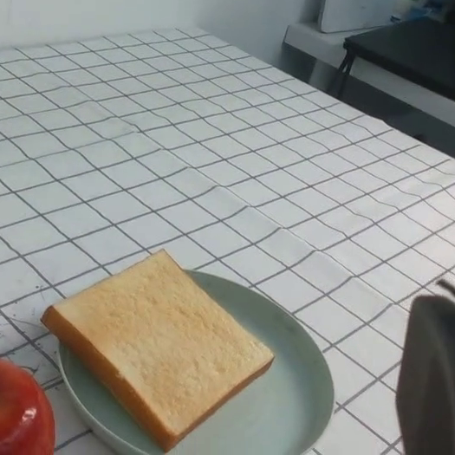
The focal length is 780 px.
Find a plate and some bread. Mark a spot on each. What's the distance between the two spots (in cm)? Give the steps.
Plate: at (272, 419), depth ≈ 50.0 cm
Bread: at (148, 332), depth ≈ 50.4 cm
Offset in the image plane ≈ 9.6 cm
Depth offset = 50.4 − 50.0 = 0.4 cm
Straight-line distance = √(offset in the image plane² + depth offset²) = √(9.6² + 0.4²) = 9.6 cm
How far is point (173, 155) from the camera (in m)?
0.80
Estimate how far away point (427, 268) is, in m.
0.71
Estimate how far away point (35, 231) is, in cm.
62.7
